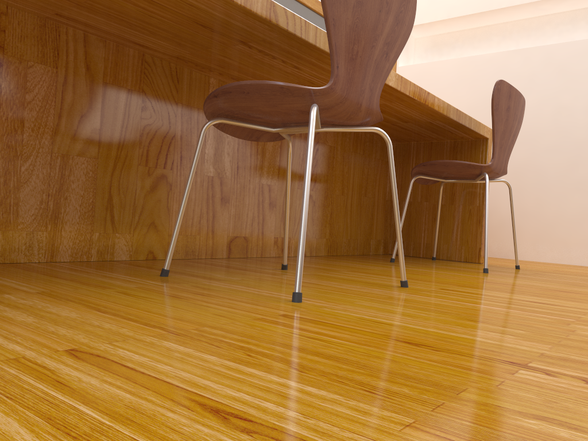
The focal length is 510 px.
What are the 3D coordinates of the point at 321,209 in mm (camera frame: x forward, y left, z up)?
(2058, -113, 43)

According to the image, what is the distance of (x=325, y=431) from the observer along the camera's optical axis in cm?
33

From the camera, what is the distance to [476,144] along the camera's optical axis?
2290 mm

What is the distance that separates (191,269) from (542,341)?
0.83m

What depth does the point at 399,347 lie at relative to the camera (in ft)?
1.92

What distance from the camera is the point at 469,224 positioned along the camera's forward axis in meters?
2.30

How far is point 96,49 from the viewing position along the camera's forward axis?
1.26 m

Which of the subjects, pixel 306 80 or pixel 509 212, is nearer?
pixel 306 80

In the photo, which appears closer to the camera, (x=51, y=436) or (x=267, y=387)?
(x=51, y=436)

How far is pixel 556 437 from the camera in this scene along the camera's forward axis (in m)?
0.35

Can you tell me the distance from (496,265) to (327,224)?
808 mm

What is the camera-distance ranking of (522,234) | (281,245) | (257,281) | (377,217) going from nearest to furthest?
1. (257,281)
2. (281,245)
3. (377,217)
4. (522,234)

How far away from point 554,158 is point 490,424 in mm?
2787

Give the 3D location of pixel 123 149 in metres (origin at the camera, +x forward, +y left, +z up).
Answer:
(1.33, 0.45, 0.19)

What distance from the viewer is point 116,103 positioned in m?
1.31

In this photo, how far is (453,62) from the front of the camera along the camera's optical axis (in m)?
3.16

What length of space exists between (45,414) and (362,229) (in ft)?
6.72

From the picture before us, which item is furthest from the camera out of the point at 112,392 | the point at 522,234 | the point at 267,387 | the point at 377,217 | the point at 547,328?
the point at 522,234

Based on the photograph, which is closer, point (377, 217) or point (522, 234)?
point (377, 217)

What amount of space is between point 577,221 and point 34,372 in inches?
113

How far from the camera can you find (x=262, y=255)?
1.79 m

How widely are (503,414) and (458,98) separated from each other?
3.01 meters

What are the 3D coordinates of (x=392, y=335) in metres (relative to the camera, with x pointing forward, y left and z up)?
(0.65, -0.13, -0.15)
